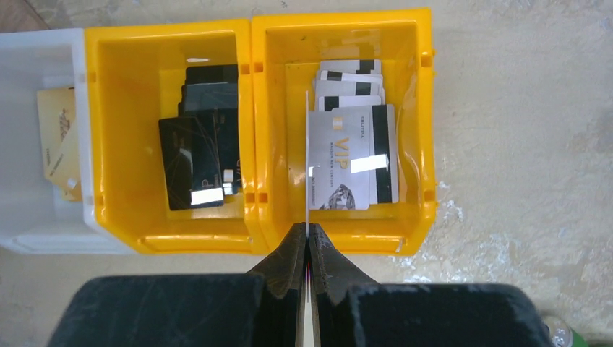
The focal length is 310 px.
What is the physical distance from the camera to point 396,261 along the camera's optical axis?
29.0 centimetres

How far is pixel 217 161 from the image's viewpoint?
0.924 ft

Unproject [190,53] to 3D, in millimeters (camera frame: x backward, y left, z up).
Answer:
(-249, 97, 100)

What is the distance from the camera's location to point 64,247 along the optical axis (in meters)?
0.279

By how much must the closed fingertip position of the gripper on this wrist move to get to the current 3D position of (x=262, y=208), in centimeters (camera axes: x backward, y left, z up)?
(-6.8, 3.3, 0.5)

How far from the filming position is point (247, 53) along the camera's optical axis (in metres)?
0.210

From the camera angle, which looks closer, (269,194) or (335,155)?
(269,194)

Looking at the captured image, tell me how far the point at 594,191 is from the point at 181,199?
1.187 feet

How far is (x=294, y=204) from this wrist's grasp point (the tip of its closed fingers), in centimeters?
14.0

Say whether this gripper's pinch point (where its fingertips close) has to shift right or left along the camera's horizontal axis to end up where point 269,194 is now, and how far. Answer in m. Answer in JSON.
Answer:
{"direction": "left", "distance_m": 0.028}

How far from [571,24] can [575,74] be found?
41 mm

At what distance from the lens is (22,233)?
278 millimetres

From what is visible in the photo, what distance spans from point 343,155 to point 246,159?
91 millimetres

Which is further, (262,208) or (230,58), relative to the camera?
(230,58)

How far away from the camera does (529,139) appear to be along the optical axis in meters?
0.269

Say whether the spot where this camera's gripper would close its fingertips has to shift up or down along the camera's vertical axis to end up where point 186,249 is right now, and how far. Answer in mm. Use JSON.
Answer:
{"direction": "down", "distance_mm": 34}

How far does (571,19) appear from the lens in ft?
0.853

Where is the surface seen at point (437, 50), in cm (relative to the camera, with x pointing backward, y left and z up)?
(-27.4, -11.0, 11.2)

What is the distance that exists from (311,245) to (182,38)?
0.187 m

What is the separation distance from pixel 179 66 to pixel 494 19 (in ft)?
0.915

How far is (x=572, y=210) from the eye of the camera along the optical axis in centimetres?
26.9

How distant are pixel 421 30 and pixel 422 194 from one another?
4.17 inches

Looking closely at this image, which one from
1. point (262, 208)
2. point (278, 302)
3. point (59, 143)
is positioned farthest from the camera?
point (59, 143)

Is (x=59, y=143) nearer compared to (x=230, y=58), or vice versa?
(x=230, y=58)

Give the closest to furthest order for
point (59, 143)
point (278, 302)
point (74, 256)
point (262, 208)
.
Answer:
point (278, 302)
point (262, 208)
point (59, 143)
point (74, 256)

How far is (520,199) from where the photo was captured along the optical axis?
0.273 m

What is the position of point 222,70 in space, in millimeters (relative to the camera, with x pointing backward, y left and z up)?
(-280, 81, 96)
